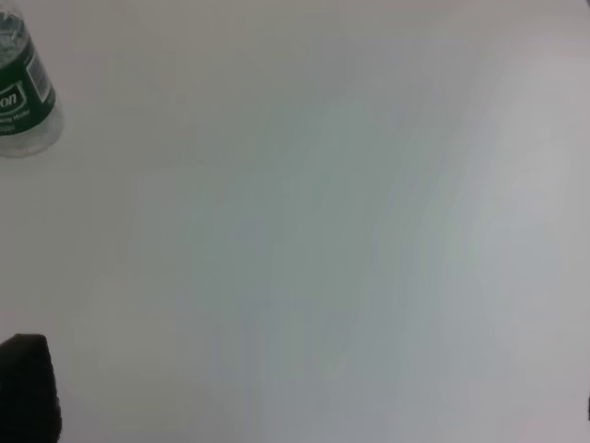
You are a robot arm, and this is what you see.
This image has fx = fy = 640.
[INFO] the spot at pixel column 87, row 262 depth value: 37.0 centimeters.
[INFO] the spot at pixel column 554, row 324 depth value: 36.3 centimeters.
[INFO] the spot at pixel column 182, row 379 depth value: 33.6 centimeters.
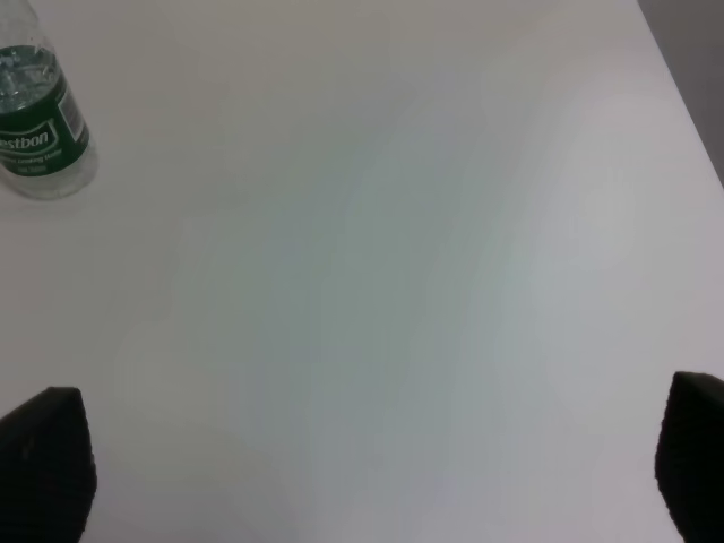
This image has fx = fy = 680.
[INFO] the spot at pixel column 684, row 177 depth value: 45.4 centimeters.
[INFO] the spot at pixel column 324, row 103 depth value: 46.7 centimeters.
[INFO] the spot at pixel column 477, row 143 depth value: 45.9 centimeters.
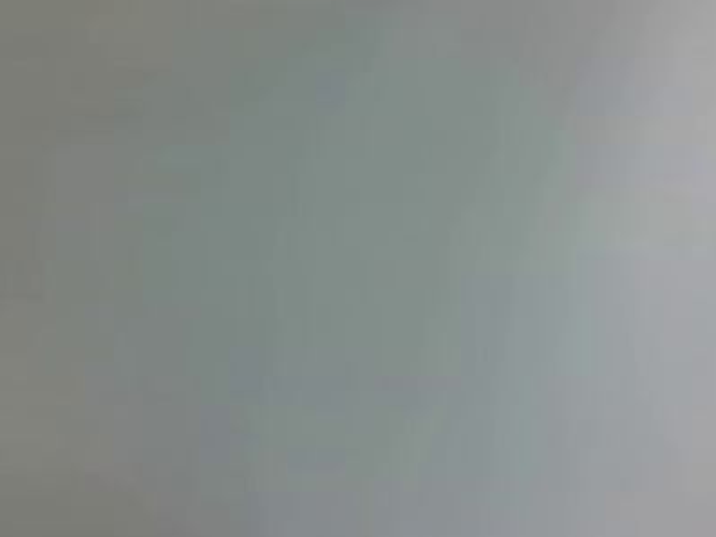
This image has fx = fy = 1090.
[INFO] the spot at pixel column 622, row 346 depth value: 37.8 centimeters.
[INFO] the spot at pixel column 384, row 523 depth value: 33.7 centimeters.
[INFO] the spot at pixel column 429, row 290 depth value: 38.4 centimeters.
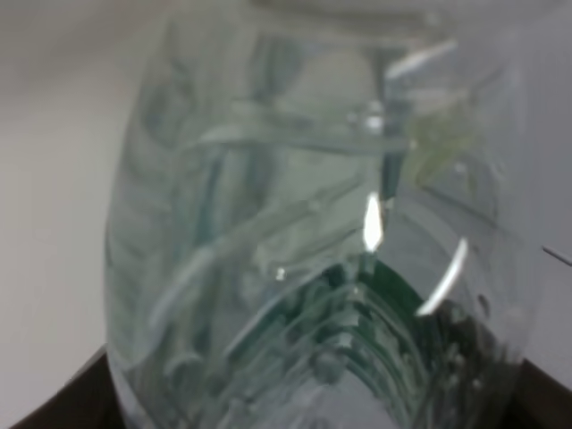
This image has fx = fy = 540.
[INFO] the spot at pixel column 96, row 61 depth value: 23.0 centimeters.
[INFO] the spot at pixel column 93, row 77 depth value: 23.3 centimeters.
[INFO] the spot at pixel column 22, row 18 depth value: 19.1 centimeters.
